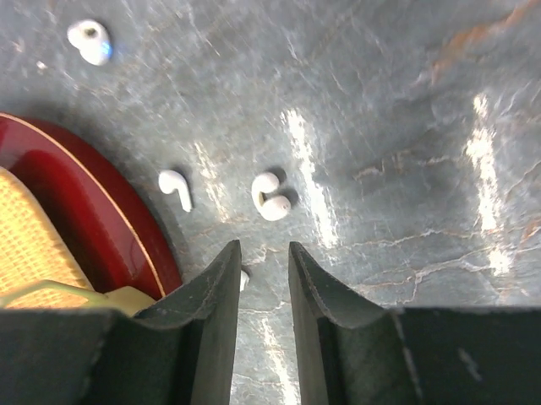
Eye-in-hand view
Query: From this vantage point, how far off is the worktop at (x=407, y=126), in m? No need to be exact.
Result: 0.15 m
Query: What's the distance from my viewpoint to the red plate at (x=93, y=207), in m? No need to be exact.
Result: 0.28 m
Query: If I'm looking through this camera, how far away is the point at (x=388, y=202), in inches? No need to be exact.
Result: 7 in
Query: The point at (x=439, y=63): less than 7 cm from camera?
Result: No
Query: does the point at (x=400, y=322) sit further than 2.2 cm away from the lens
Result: Yes
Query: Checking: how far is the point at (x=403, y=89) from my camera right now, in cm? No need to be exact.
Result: 15 cm
